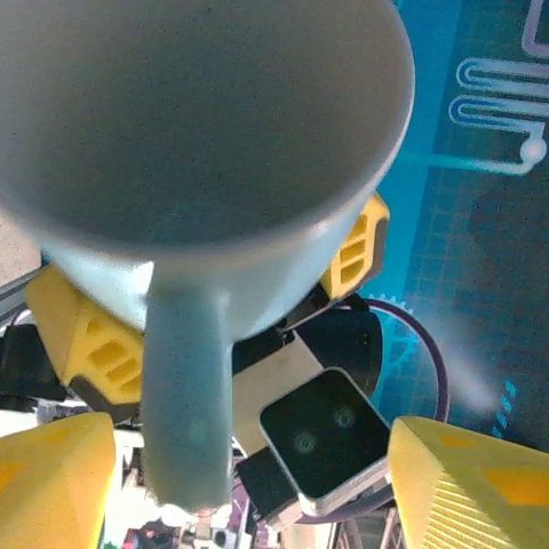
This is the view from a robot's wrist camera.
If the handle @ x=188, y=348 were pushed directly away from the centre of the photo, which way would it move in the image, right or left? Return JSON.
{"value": "left"}
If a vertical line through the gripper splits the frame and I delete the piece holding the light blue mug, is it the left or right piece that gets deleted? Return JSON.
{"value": "left"}
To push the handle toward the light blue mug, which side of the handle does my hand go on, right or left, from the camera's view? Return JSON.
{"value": "right"}
